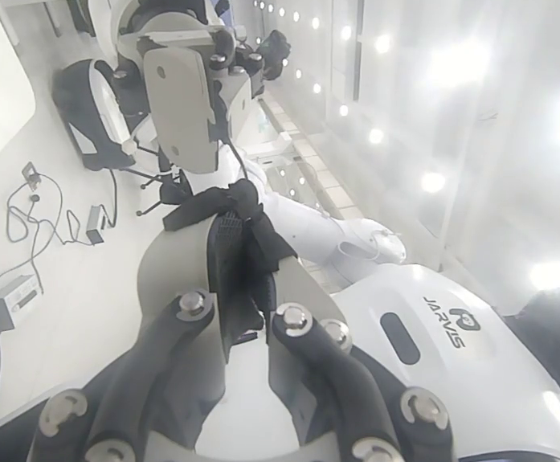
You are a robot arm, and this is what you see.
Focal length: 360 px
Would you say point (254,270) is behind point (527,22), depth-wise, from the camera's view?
no
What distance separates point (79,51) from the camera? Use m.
approx. 2.64 m
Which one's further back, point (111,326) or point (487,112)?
point (487,112)
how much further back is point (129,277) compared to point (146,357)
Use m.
approx. 2.77 m
